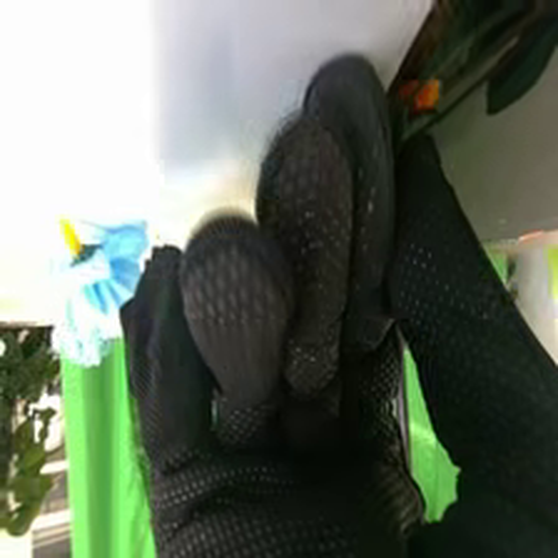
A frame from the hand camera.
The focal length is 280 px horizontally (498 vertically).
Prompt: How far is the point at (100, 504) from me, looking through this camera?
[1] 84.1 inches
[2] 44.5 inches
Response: [2] 44.5 inches

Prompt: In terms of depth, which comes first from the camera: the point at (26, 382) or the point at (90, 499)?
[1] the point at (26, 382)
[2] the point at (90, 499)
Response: [2] the point at (90, 499)

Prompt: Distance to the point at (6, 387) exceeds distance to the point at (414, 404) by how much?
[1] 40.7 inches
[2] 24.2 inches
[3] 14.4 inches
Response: [1] 40.7 inches

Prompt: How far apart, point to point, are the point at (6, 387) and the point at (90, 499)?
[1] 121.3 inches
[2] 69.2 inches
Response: [2] 69.2 inches

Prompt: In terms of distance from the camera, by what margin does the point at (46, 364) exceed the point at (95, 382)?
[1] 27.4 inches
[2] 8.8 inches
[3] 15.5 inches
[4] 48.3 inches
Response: [4] 48.3 inches

